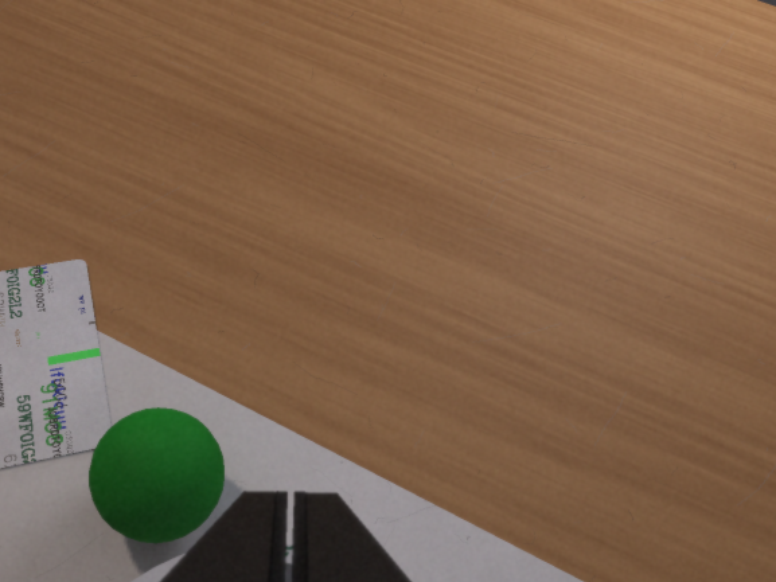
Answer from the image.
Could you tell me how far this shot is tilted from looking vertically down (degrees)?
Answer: Approx. 38 deg
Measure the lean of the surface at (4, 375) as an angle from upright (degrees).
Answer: Approx. 90 deg
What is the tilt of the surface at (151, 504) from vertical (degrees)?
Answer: Approx. 41 deg
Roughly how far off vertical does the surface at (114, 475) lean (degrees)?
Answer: Approx. 52 deg
